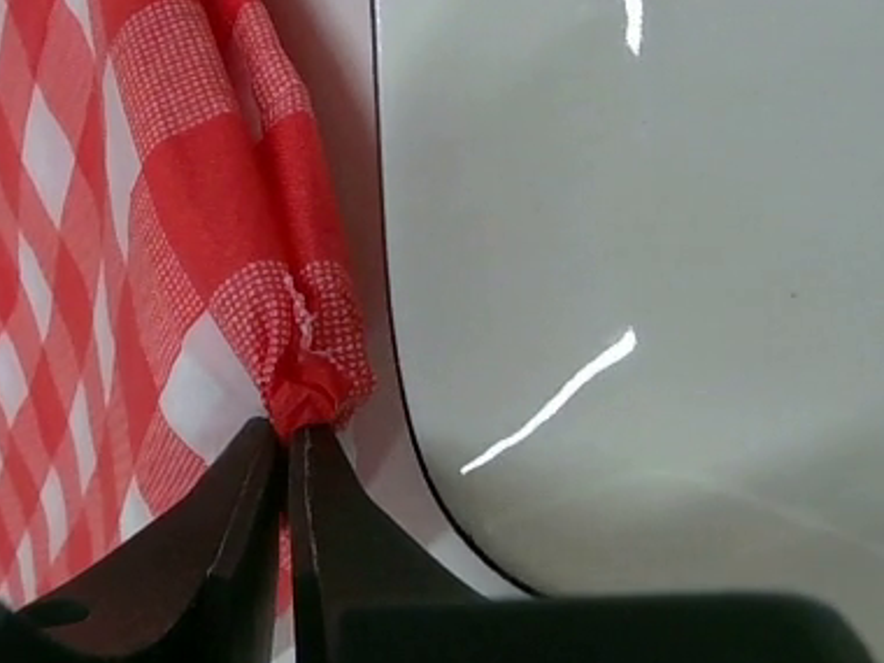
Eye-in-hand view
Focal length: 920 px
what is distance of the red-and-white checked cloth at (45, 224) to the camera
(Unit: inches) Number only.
11.1

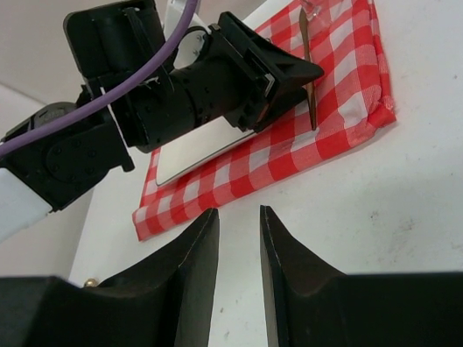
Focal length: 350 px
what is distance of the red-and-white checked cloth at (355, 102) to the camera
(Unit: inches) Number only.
12.7

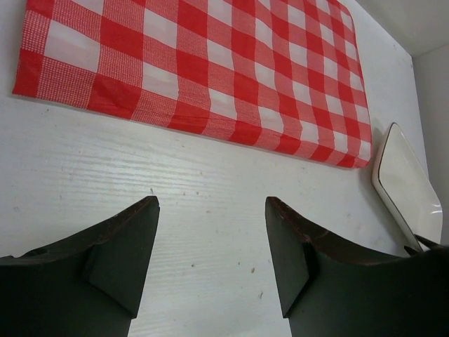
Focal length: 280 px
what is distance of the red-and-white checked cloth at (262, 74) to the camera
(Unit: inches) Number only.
12.2

